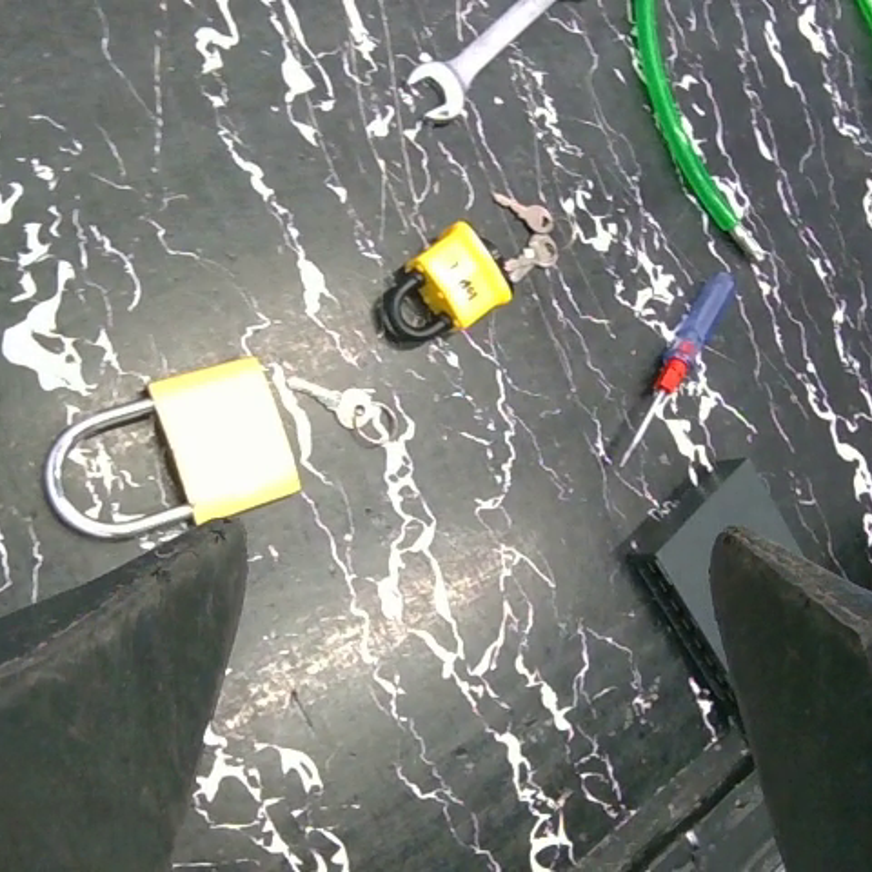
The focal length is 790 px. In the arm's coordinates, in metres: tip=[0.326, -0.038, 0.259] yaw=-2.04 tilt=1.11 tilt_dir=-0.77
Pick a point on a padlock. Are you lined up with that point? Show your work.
Padlock: at (209, 404)
Spot straight below the gripper: (212, 550)
Gap right in the image ≈ -0.008 m
Gap up in the image ≈ 0.063 m
Image right, in the arm's axes = (cos(yaw), sin(yaw)) = (cos(-2.04), sin(-2.04)) = (-0.452, -0.892)
Image up, in the arm's axes = (-sin(yaw), cos(yaw)) = (0.892, -0.452)
Move = gap right × image right + gap up × image up = -0.008 × (-0.452, -0.892) + 0.063 × (0.892, -0.452) = (0.060, -0.021) m
Target = tip + move = (0.326, -0.038) + (0.060, -0.021) = (0.386, -0.059) m
Length of the move = √(0.060² + (-0.021)²) = 0.064 m
Lined up (within 0.02 m)? 0.064 ≥ 0.02, so no
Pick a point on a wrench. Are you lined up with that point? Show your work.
Wrench: at (451, 73)
Spot straight below the gripper: (212, 550)
Gap right in the image ≈ 0.113 m
Gap up in the image ≈ 0.267 m
Image right, in the arm's axes = (cos(yaw), sin(yaw)) = (cos(-2.04), sin(-2.04)) = (-0.452, -0.892)
Image up, in the arm's axes = (-sin(yaw), cos(yaw)) = (0.892, -0.452)
Move = gap right × image right + gap up × image up = 0.113 × (-0.452, -0.892) + 0.267 × (0.892, -0.452) = (0.187, -0.221) m
Target = tip + move = (0.326, -0.038) + (0.187, -0.221) = (0.513, -0.259) m
Length of the move = √(0.187² + (-0.221)²) = 0.289 m
Lined up (within 0.02 m)? 0.289 ≥ 0.02, so no
